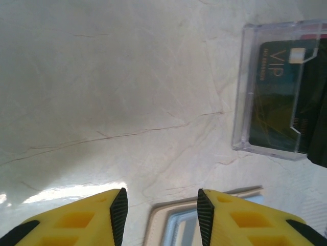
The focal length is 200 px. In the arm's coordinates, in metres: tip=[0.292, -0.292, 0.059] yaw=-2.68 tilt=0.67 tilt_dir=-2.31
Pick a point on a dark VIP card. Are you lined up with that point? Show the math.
Dark VIP card: at (275, 97)
Spot straight below the gripper: (123, 168)
Gap right in the image: about 0.123 m
Gap up in the image: about 0.038 m
Image right, in the arm's axes = (cos(yaw), sin(yaw)) = (cos(-2.68), sin(-2.68)) = (-0.895, -0.445)
Image up, in the arm's axes = (-sin(yaw), cos(yaw)) = (0.445, -0.895)
Move = gap right * image right + gap up * image up = 0.123 * (-0.895, -0.445) + 0.038 * (0.445, -0.895) = (-0.093, -0.089) m
Goal = tip + move = (0.292, -0.292) + (-0.093, -0.089) = (0.199, -0.381) m
Distance to move = sqrt((-0.093)^2 + (-0.089)^2) = 0.129 m
Lined up (within 0.02 m)? 0.129 >= 0.02, so no
